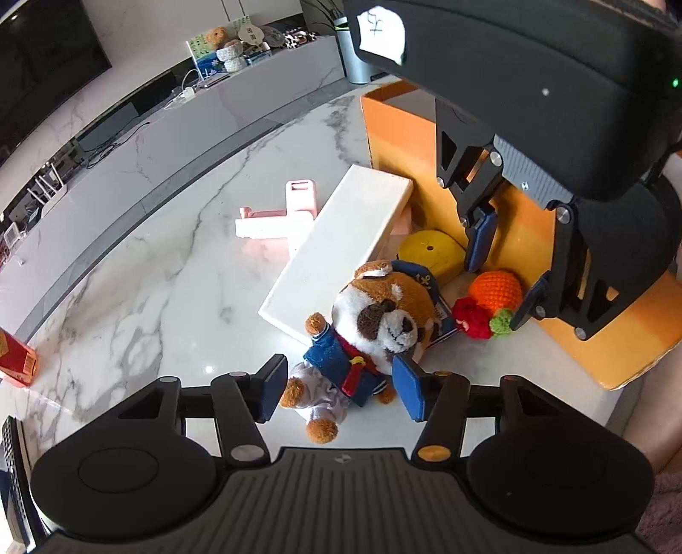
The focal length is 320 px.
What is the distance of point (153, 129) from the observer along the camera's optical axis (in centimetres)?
116.3

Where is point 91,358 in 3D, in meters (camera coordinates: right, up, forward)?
(-0.287, -0.086, 0.275)

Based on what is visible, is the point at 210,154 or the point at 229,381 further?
the point at 210,154

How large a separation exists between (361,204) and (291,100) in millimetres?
1622

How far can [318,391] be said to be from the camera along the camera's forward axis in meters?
0.168

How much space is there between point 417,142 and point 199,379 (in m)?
0.254

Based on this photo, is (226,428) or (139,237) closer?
(226,428)

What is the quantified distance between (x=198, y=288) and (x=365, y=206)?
0.599 feet

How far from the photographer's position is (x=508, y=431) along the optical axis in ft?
0.205

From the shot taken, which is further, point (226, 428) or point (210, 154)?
point (210, 154)

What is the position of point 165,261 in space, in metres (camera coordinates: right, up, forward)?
(-0.209, 0.027, 0.335)

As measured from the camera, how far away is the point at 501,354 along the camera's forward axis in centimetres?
19.8

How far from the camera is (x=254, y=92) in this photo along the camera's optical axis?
1.372m

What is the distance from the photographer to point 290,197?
27.2 cm

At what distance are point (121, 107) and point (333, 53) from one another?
1.216 metres

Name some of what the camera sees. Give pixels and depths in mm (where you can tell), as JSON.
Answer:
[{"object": "blue sailor suit", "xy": [327, 354], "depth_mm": 178}, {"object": "pink plastic stand", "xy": [281, 217], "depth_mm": 273}, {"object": "white flat box", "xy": [337, 252], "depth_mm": 228}, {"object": "red carton", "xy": [17, 358]}, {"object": "yellow round case", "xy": [433, 252], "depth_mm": 236}, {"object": "orange box", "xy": [405, 132], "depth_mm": 221}]

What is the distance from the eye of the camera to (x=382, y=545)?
0.121 feet

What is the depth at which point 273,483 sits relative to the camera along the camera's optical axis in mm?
51
